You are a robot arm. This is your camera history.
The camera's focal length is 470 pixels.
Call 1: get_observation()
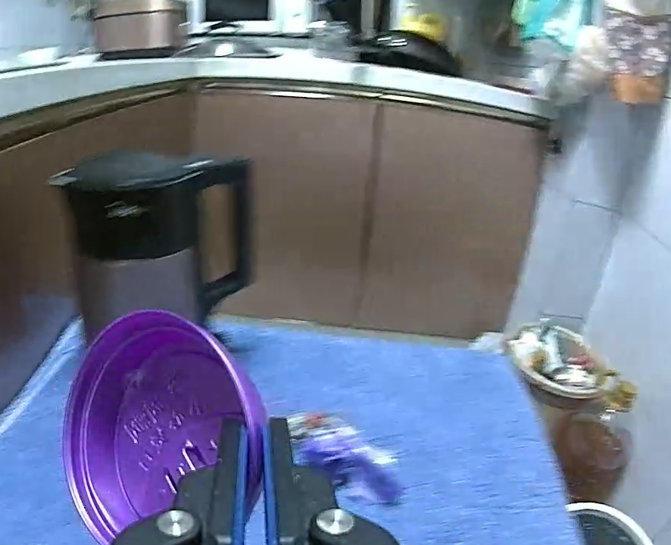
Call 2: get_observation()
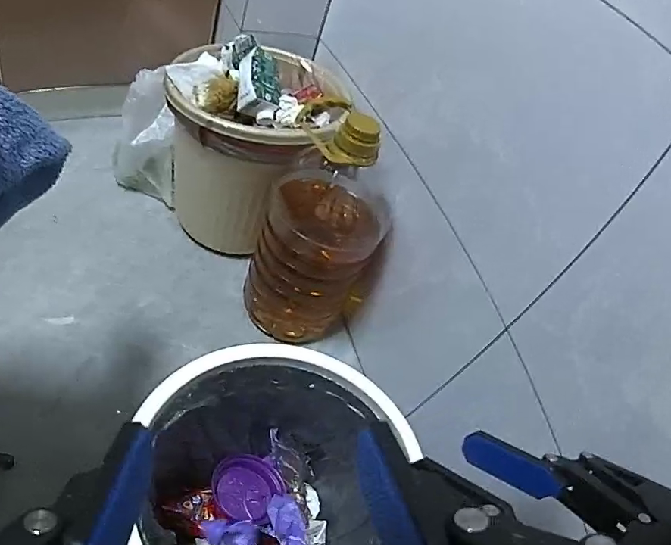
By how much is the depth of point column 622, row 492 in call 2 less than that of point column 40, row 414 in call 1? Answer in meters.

0.217

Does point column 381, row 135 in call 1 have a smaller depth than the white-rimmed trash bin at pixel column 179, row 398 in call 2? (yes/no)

no

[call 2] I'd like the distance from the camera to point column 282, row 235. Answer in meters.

0.552

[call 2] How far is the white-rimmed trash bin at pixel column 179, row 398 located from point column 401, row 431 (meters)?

0.182

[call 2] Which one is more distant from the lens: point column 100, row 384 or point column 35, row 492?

point column 100, row 384

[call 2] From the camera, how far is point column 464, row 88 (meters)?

0.454

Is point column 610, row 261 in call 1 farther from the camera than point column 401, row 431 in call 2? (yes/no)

yes

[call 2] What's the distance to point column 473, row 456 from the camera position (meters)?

0.221

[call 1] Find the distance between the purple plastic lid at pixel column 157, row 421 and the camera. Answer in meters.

0.146

